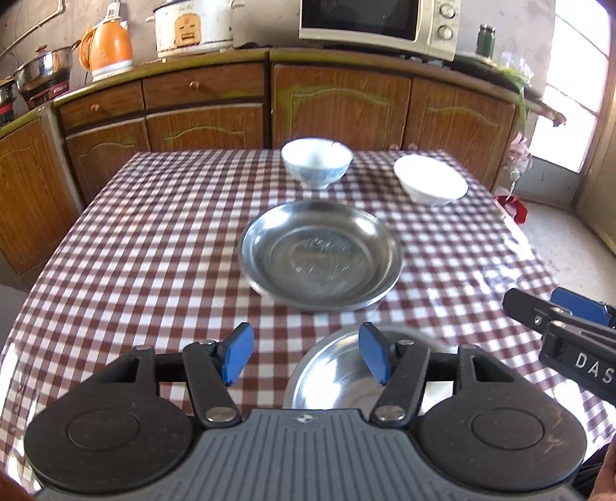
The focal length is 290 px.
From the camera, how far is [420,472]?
4.2 centimetres

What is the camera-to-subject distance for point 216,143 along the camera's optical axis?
771 mm

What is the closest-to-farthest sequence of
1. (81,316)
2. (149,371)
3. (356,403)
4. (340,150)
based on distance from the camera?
1. (149,371)
2. (356,403)
3. (81,316)
4. (340,150)

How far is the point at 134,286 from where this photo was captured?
34.5cm

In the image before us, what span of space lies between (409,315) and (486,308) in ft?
0.405

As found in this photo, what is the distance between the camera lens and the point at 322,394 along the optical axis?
243 mm

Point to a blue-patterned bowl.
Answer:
(317, 167)

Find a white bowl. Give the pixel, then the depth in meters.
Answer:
(430, 184), 0.544 meters

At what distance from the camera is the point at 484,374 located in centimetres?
8.1

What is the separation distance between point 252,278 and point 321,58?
609mm

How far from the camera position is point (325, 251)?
1.313 feet

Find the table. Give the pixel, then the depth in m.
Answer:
(135, 251), 0.394 m

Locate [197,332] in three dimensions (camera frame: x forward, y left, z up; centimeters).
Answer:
(30.5, 12.5, -8.1)

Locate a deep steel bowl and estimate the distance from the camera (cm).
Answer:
(339, 382), 25.8 cm

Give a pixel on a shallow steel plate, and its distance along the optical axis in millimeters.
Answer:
(320, 262), 384 millimeters

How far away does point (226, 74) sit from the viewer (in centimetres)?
63.0

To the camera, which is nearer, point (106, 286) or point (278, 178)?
point (106, 286)

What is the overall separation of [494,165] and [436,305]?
0.741 metres

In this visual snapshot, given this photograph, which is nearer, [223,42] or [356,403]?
[356,403]

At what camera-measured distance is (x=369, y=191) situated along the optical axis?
0.535 metres

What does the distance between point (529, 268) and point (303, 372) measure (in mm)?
434

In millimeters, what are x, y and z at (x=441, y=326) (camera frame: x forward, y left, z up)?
(317, -166, -78)
